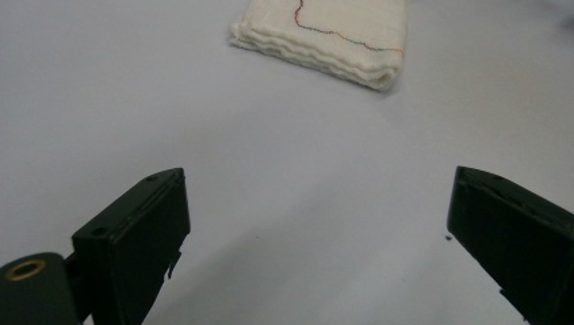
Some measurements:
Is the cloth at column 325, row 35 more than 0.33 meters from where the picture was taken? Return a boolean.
false

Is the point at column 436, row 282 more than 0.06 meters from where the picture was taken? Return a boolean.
true

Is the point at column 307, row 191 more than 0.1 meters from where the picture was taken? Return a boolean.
true

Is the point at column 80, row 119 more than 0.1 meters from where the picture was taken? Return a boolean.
true

